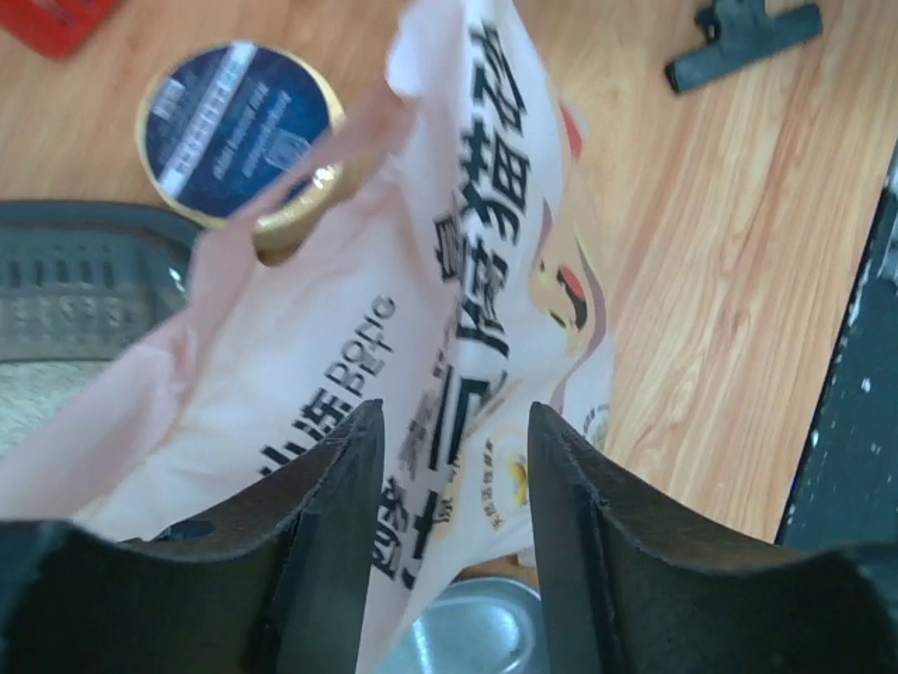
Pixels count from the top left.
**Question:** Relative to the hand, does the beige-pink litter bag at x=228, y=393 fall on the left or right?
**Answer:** left

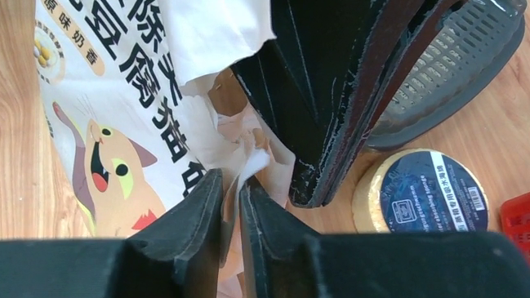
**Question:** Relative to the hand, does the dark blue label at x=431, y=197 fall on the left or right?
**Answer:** right

